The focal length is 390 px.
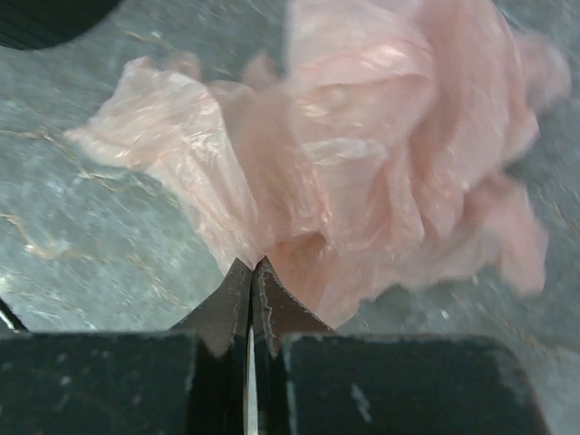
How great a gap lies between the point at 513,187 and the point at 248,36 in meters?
0.170

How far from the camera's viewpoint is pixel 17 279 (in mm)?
257

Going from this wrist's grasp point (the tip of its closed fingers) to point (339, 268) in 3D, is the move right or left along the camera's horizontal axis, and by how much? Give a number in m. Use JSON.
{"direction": "right", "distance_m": 0.035}

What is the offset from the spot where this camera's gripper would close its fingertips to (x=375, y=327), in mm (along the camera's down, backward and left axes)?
(43, -71, -61)

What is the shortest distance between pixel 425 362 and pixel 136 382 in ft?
0.077

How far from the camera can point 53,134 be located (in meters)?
0.257

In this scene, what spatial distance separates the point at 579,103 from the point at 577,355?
0.126 m

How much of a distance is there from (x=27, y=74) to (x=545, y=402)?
37.4 cm

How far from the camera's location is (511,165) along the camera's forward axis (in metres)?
0.213

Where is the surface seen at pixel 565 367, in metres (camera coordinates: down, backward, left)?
(0.075, -0.206, -0.136)

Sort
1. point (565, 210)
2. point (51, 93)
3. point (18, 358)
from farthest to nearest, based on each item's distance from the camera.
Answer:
1. point (51, 93)
2. point (565, 210)
3. point (18, 358)

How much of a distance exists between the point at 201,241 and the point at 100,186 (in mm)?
81

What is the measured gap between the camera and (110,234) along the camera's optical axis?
0.247 meters

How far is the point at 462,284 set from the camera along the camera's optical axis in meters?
0.214

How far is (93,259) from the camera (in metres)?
0.248

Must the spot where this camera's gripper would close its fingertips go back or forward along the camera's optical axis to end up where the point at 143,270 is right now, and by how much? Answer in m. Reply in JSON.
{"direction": "forward", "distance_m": 0.094}

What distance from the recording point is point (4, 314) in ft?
0.846

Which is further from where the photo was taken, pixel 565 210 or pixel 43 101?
pixel 43 101

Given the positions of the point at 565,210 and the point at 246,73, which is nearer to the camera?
the point at 565,210

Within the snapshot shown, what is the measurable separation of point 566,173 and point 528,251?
0.044 metres

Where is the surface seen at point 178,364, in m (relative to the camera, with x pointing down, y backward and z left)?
(0.012, -0.032, 0.009)

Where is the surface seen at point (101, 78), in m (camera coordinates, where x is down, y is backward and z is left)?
(-0.094, -0.252, 0.126)

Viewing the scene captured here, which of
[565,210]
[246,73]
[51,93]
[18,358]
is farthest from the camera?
[51,93]

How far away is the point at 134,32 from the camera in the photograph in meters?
0.250

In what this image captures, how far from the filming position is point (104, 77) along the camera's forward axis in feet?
0.826

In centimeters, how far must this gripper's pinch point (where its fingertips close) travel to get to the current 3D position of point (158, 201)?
12.0

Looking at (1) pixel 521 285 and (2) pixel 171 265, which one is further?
(2) pixel 171 265
